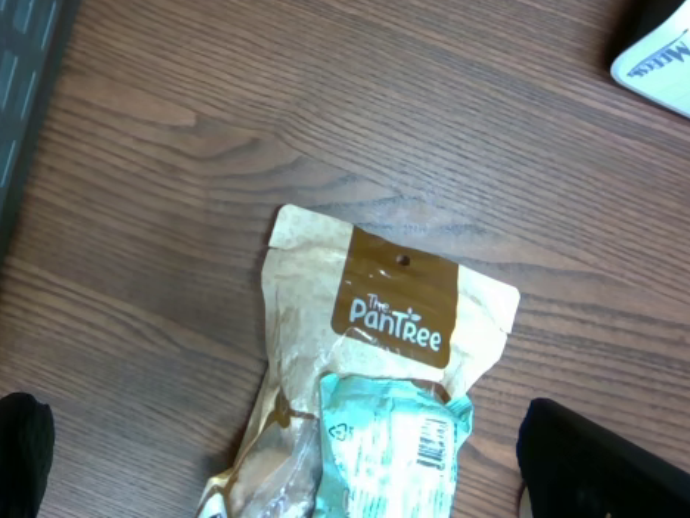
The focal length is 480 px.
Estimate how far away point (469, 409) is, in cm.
24.5
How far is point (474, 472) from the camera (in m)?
0.294
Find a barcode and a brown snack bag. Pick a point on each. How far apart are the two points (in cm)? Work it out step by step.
Barcode: at (432, 441), depth ≈ 23.6 cm
Brown snack bag: at (381, 312), depth ≈ 25.8 cm
Offset in the image plane ≈ 6.5 cm
Depth offset = 25.8 - 23.6 = 2.2 cm
Straight-line distance = √(offset in the image plane² + depth offset²) = √(6.5² + 2.2²) = 6.9 cm
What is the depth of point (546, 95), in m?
0.285
